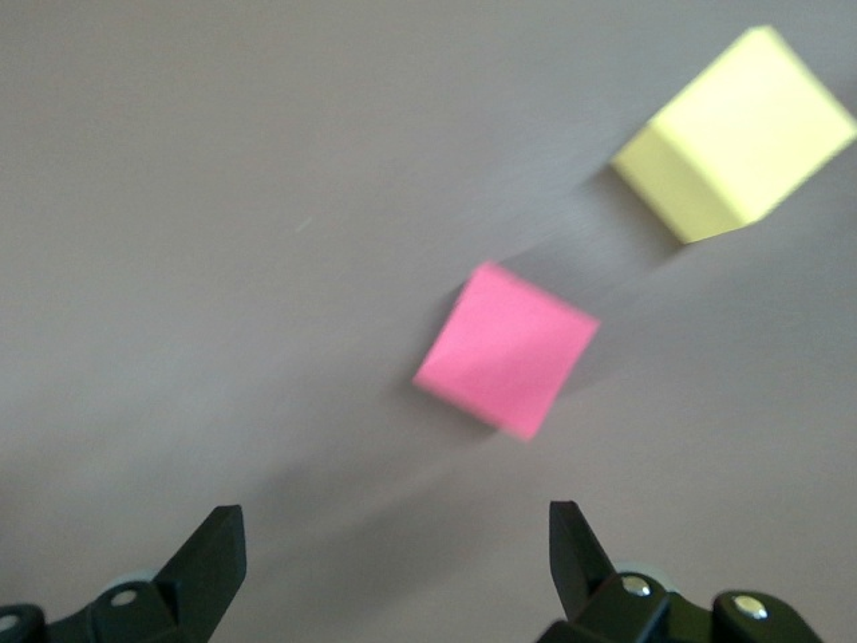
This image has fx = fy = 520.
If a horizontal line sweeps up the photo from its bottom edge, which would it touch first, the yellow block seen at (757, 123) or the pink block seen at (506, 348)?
The pink block.
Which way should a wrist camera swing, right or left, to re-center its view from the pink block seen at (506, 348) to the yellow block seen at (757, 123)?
Right.
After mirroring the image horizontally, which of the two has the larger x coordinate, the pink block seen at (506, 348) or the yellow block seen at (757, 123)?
The pink block.
